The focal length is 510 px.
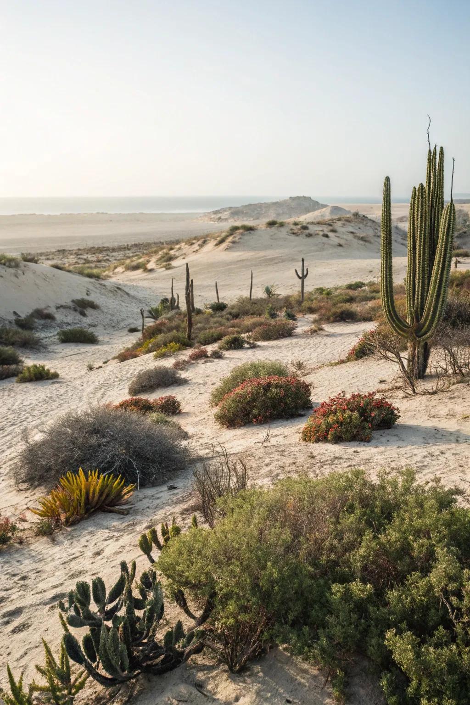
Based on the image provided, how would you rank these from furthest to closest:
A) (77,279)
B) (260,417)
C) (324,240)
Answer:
(324,240) → (77,279) → (260,417)

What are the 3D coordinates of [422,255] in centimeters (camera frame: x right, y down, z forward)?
(341, -177, 921)

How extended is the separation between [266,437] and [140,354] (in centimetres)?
1176

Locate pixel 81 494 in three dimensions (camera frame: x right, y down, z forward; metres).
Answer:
(-1.87, 1.73, 6.14)

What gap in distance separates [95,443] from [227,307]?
20257 mm

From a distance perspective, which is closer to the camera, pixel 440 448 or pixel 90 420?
pixel 440 448

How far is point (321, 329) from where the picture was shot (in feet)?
59.9

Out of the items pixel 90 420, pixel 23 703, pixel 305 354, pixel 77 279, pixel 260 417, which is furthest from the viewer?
pixel 77 279

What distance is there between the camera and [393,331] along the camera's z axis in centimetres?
985

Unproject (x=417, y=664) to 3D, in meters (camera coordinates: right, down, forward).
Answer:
(0.93, 1.60, 2.58)

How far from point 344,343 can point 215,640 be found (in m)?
13.3

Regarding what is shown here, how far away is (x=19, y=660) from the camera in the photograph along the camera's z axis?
12.1 feet

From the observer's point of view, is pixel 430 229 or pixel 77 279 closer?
pixel 430 229

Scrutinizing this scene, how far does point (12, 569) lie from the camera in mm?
5105

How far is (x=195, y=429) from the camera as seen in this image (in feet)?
32.8

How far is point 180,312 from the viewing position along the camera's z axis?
27.2 meters

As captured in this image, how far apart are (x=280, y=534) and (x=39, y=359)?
766 inches

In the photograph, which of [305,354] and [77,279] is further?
[77,279]

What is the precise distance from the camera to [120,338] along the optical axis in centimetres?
2550

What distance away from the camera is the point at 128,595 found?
11.3 feet

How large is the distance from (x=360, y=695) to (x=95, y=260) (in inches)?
2239

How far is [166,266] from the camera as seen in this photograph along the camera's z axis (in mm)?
47594

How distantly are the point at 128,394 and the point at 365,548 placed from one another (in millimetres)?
11562
